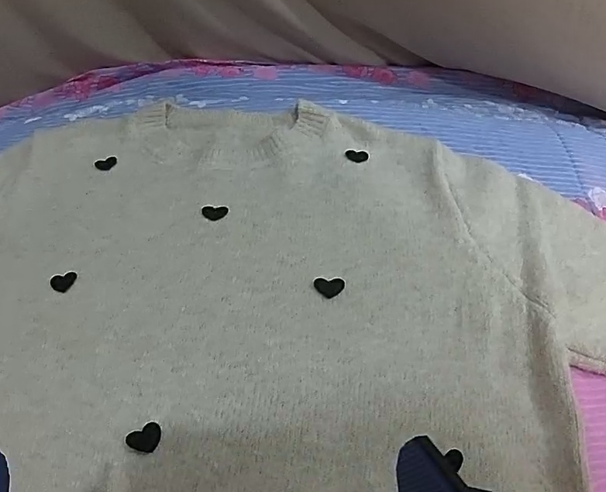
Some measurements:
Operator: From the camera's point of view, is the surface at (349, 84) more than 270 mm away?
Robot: Yes.
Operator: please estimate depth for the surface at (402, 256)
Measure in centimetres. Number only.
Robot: 31.3
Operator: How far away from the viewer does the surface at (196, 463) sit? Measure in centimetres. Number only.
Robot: 20.9
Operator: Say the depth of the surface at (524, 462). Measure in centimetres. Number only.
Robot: 21.4
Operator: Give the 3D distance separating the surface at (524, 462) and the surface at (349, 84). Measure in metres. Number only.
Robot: 0.440
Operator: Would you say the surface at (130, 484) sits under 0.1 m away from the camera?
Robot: No.
